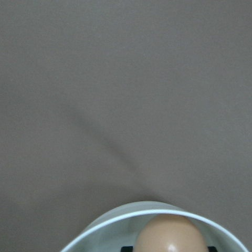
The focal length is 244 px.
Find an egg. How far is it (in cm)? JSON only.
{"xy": [169, 236], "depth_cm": 13.2}
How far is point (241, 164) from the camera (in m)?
0.168
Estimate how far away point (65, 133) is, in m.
0.151
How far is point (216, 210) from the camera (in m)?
0.167
